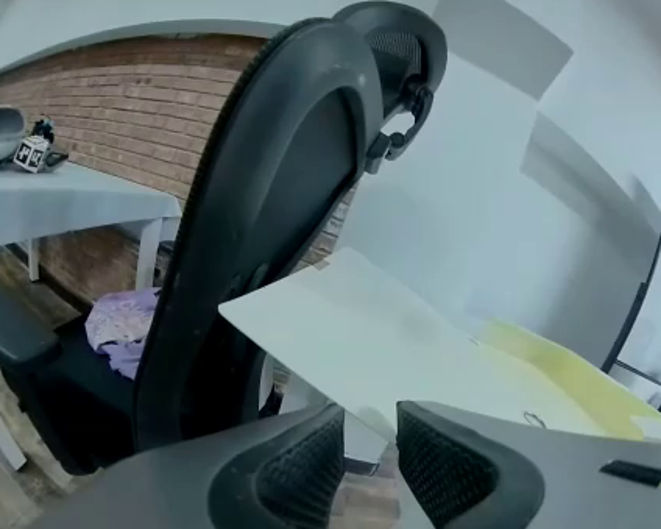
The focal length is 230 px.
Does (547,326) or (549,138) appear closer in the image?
(549,138)

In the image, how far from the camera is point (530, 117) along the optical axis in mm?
495

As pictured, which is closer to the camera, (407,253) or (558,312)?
(407,253)

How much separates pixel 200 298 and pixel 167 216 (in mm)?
773

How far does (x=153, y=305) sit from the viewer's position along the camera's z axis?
1.740ft

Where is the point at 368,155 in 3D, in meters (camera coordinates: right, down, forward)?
(0.049, -0.152, 0.310)

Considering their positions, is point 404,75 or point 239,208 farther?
point 404,75

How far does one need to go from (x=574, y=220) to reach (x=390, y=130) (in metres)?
0.853

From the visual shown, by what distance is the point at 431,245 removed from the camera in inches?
23.16

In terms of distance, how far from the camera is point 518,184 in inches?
26.67

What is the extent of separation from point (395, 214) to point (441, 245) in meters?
0.153

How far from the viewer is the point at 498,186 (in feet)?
1.779

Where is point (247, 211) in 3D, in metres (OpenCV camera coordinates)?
(-0.058, -0.037, 0.161)

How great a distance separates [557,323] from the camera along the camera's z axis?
0.723 m

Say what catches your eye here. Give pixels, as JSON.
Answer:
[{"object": "brick wall", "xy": [133, 110]}, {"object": "lilac cloth", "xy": [120, 323]}, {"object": "chair", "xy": [276, 203]}]

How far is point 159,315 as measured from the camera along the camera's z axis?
175 mm

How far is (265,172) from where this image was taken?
5.89 inches

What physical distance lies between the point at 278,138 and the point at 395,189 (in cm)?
49.6
